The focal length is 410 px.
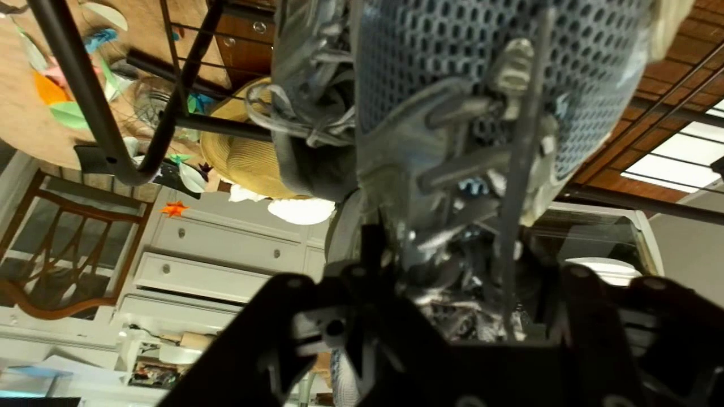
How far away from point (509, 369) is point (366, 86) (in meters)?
0.092

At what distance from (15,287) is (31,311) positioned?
11.4cm

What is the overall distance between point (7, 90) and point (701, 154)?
1329mm

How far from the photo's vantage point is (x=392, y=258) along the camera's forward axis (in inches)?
5.64

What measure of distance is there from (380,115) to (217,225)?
1897mm

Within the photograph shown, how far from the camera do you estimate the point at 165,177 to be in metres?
0.853

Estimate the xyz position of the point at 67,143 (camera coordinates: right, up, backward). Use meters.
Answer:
(-0.638, 0.132, -0.892)

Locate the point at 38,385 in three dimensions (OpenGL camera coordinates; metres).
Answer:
(-1.311, -0.729, -1.672)

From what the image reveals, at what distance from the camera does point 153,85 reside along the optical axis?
725 millimetres

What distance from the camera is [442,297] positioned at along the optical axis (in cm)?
14.3

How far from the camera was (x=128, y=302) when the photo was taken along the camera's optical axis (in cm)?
169.0

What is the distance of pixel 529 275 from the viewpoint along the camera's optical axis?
14.0cm

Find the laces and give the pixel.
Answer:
[469,167]

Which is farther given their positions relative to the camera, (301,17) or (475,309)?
(301,17)

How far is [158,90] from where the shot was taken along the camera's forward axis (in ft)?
2.386

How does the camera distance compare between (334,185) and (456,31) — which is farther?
(334,185)

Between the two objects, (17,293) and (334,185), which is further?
(17,293)

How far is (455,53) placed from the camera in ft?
0.387
